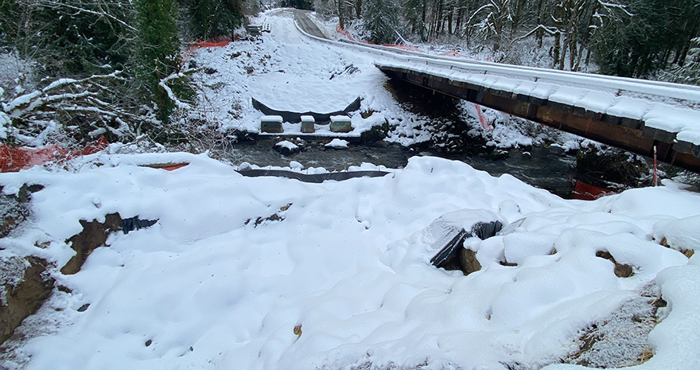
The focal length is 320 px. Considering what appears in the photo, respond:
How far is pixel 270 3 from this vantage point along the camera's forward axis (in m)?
52.5

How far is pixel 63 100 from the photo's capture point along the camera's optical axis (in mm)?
6770

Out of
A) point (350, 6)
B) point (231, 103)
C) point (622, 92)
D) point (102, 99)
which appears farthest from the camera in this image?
point (350, 6)

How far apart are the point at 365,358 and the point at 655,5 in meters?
23.9

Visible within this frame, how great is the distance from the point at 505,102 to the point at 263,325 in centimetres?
885

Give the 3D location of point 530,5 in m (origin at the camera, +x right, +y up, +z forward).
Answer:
(14.49, 14.40, 25.61)

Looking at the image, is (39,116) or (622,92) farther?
(39,116)

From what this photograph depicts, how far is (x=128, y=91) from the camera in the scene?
945cm

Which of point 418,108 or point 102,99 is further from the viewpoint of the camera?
point 418,108

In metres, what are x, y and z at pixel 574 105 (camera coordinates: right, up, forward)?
(4.35, 1.54, 6.19)

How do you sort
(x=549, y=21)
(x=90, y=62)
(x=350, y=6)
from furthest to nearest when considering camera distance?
1. (x=350, y=6)
2. (x=549, y=21)
3. (x=90, y=62)

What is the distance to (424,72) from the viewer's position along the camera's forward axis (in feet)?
39.7

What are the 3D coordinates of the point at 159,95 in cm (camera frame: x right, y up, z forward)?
(-645, 302, 1083)

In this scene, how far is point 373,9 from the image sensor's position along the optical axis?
27062 mm

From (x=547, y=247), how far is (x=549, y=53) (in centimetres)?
2526

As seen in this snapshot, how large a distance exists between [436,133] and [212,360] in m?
13.5

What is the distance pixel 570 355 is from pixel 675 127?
192 inches

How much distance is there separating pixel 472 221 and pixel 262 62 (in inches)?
725

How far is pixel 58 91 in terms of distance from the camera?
7.12 meters

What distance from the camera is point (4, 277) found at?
2.95 m

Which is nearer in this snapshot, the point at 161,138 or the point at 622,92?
the point at 622,92

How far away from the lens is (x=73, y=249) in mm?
3578

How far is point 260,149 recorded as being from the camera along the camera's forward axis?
41.5 ft
